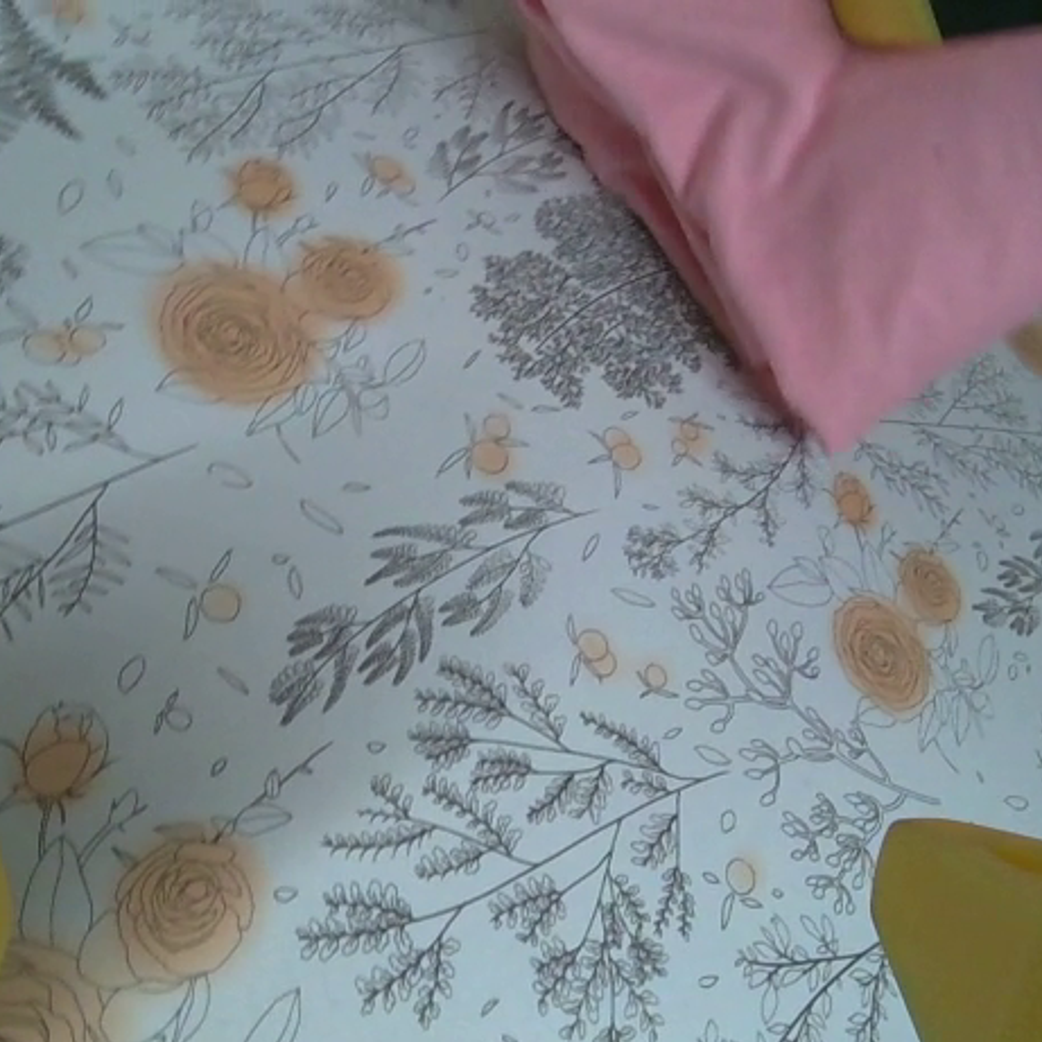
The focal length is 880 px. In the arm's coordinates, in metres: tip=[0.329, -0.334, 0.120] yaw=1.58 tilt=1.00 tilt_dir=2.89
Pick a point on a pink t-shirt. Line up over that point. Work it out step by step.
Pink t-shirt: pixel (848, 204)
Going straight down, the gripper lands at: (251, 939)
Error right in the image ≈ 0.148 m
Error up in the image ≈ 0.200 m
Image right, in the arm's axes = (cos(yaw), sin(yaw)) = (cos(1.58), sin(1.58)) = (-0.009, 1.000)
Image up, in the arm's axes = (-sin(yaw), cos(yaw)) = (-1.000, -0.009)
Move = error right × image right + error up × image up = 0.148 × (-0.009, 1.000) + 0.200 × (-1.000, -0.009) = (-0.201, 0.146) m
Goal = tip + move = (0.329, -0.334) + (-0.201, 0.146) = (0.128, -0.188) m
Distance to move = √((-0.201)² + 0.146²) = 0.248 m
Already lined up (within 0.02 m)? 0.248 ≥ 0.02, so no
